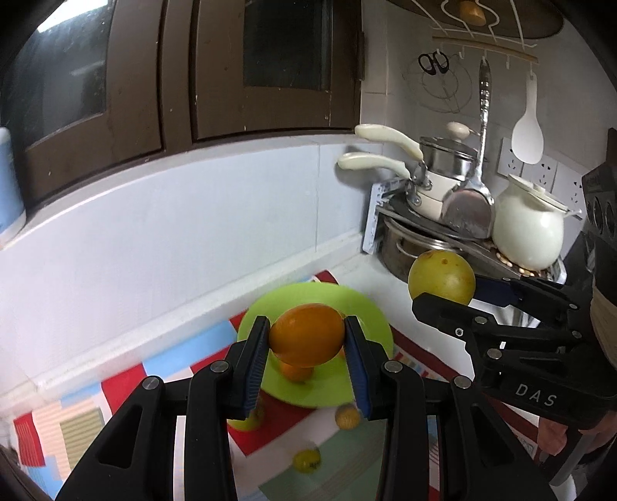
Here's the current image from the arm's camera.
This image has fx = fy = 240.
1. Give your best guess for how wide the orange fruit near (x=307, y=336) is.
A. 0.222 m
B. 0.035 m
C. 0.121 m
D. 0.065 m
B
2. Camera-to-orange fruit near (x=307, y=336) range?
A. 0.070 m
B. 0.148 m
C. 0.102 m
C
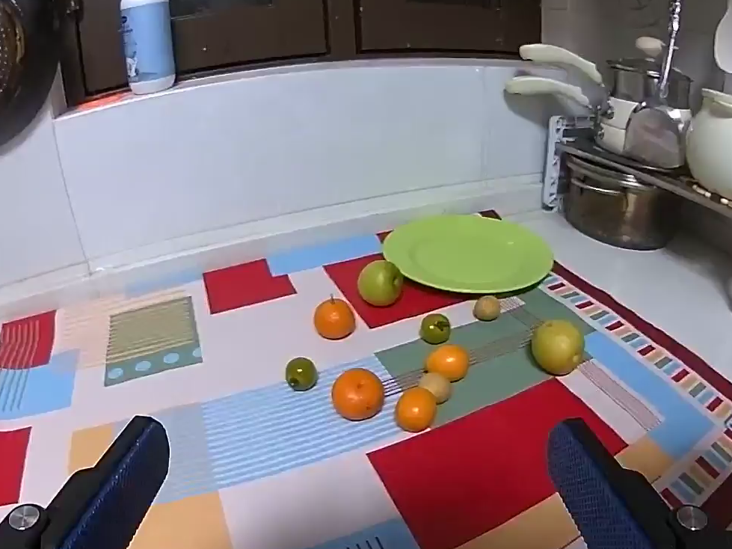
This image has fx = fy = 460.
3. Give your best guess for how wide the green apple near (x=381, y=283) is.
A. 0.048 m
B. 0.030 m
A
4. Camera-to-soap bottle near (x=144, y=6) range?
A. 0.410 m
B. 0.052 m
C. 0.205 m
D. 0.103 m
A
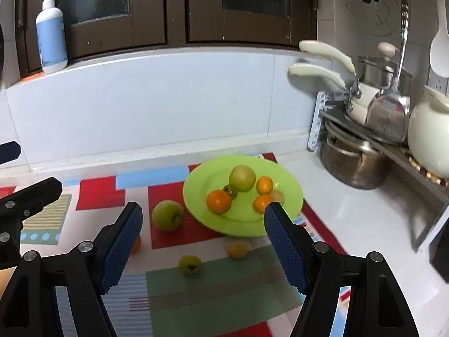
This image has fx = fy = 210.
5. Give your best guess for how wide the larger yellow-green fruit near (x=242, y=176) is.
A. 0.101 m
B. 0.048 m
B
6. Camera-to-green plate range?
A. 0.155 m
B. 0.320 m
B
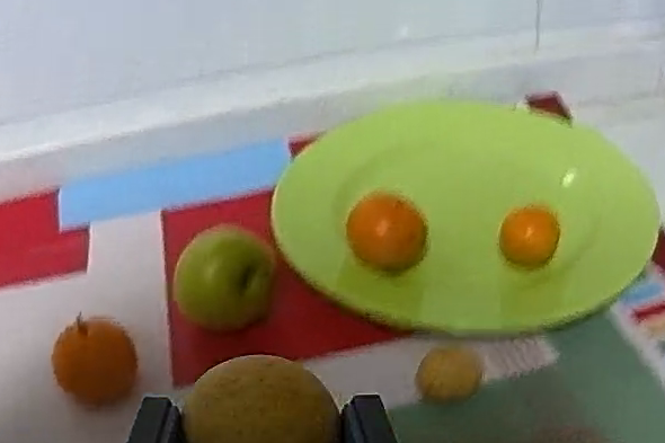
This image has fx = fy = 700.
7. Give your best guess for how wide the orange near (x=383, y=229) is.
A. 0.042 m
B. 0.089 m
A
8. Camera-to-orange near (x=383, y=229) range?
A. 0.080 m
B. 0.039 m
C. 0.165 m
D. 0.338 m
D
